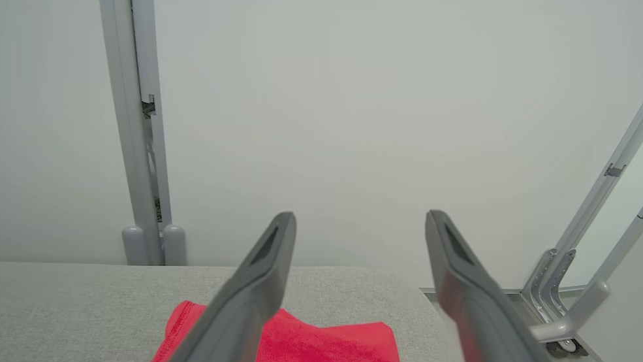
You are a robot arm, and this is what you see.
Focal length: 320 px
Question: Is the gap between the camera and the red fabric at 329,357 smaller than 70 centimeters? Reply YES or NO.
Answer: YES

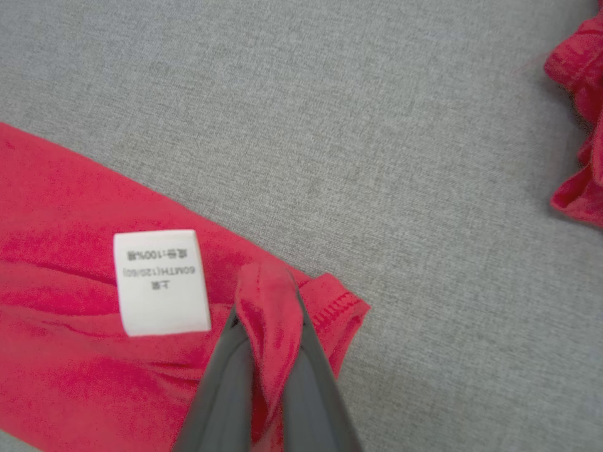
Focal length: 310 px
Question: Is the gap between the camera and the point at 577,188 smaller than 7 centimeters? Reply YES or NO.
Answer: NO

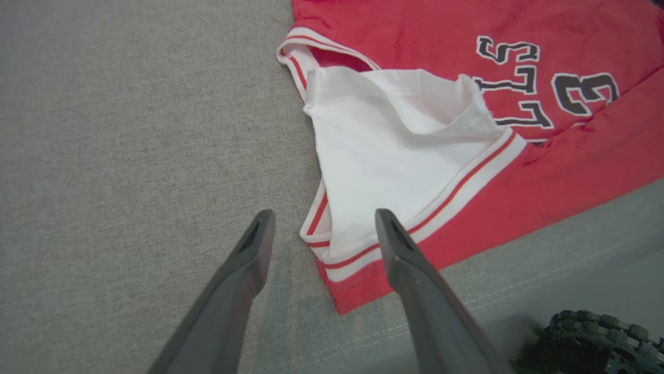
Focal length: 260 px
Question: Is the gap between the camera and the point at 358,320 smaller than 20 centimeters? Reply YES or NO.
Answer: YES

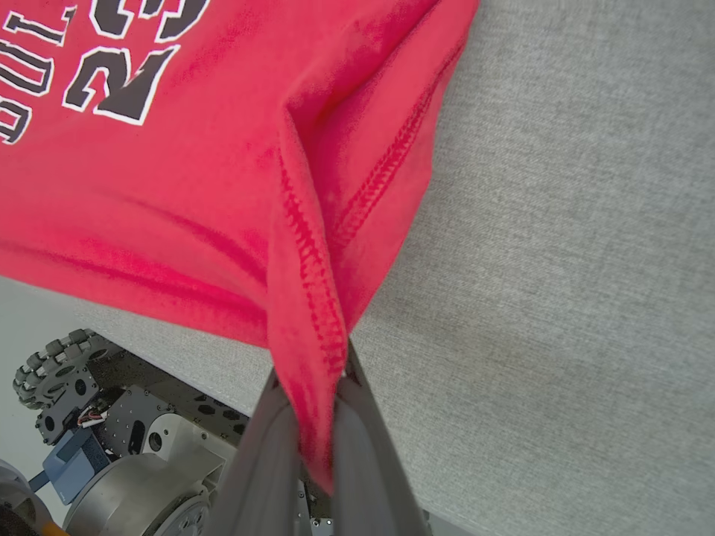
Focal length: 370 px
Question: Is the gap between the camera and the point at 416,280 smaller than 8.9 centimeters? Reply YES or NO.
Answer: NO

